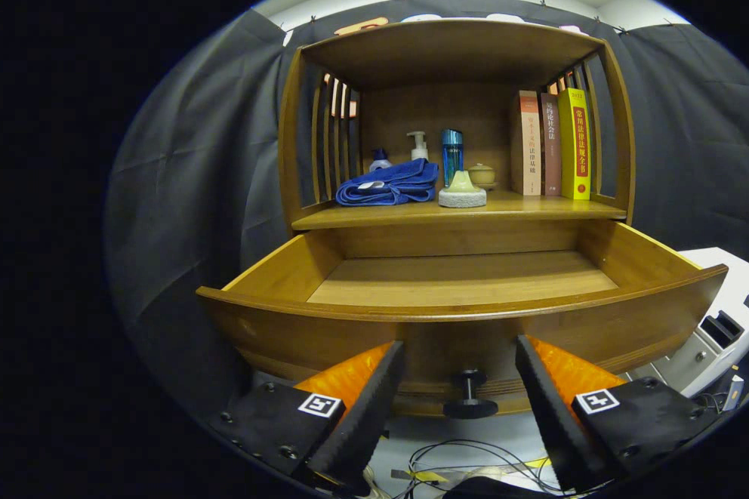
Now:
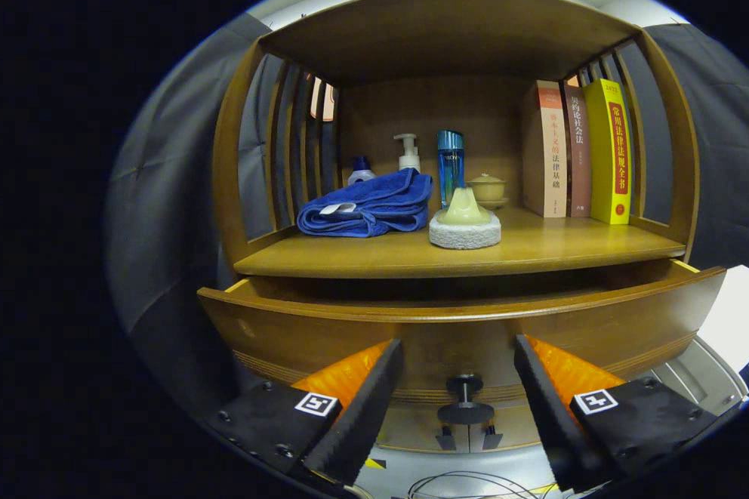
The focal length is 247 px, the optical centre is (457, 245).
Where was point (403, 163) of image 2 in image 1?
[415, 154]
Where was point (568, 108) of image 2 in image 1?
[543, 112]
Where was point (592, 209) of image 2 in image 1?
[562, 189]
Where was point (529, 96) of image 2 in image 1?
[514, 101]
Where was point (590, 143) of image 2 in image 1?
[560, 138]
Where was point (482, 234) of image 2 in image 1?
[473, 198]
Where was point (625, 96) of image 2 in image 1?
[588, 100]
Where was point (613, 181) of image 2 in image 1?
[575, 167]
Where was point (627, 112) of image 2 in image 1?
[588, 113]
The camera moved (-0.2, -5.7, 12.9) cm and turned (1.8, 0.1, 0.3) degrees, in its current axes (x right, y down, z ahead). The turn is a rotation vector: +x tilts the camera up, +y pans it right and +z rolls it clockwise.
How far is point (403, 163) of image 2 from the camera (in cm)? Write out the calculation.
Same point in image 1: (415, 154)
Lens distortion: too large to triangulate
Depth ≈ 47.6 cm
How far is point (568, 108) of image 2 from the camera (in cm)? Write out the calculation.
Same point in image 1: (543, 112)
Lens distortion: too large to triangulate
Depth ≈ 32.4 cm
